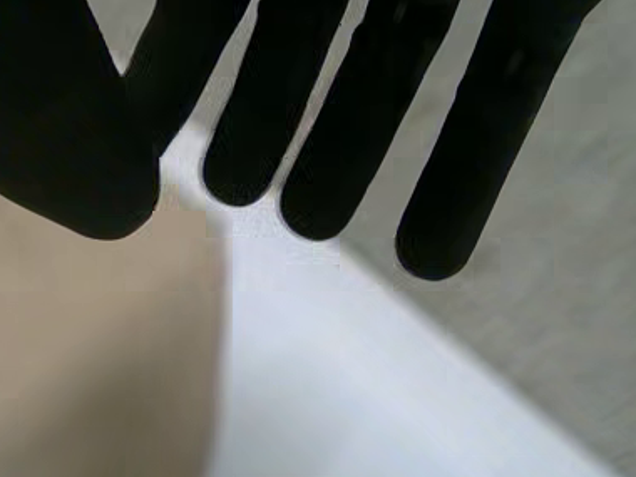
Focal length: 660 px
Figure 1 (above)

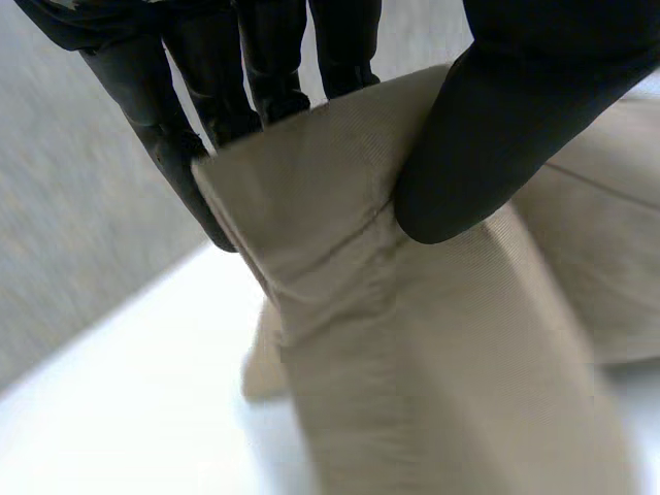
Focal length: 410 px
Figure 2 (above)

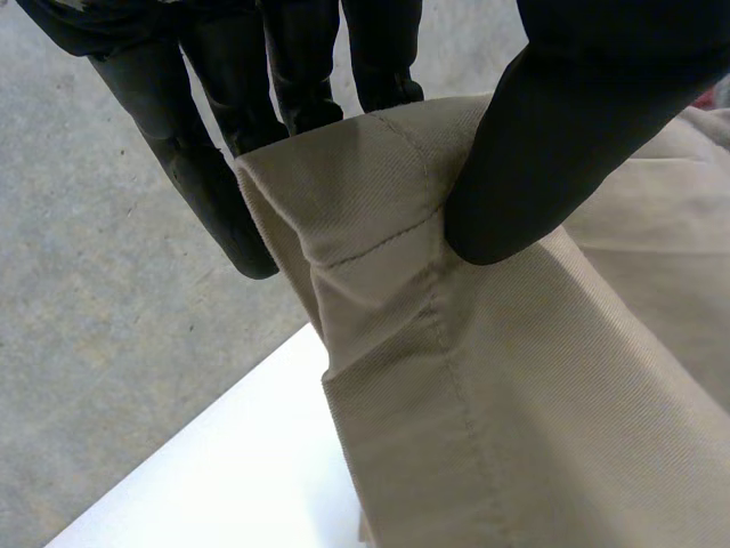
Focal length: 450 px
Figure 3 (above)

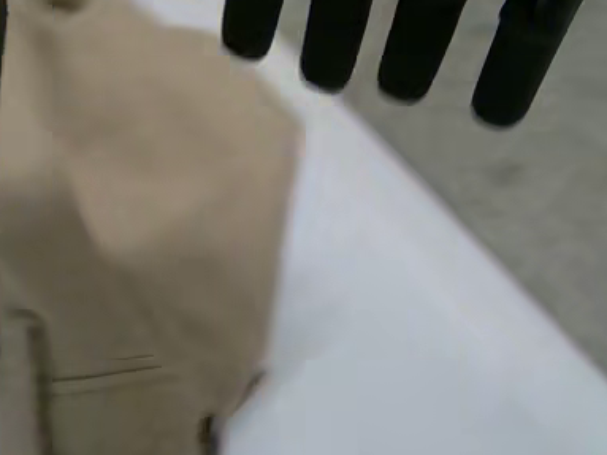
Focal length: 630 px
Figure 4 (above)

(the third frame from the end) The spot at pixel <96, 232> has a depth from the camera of 564 millimeters.
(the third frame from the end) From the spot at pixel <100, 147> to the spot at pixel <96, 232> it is 117 millimeters.
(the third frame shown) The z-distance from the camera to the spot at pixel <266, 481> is 438 millimeters.
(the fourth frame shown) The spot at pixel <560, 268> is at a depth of 631 millimeters.
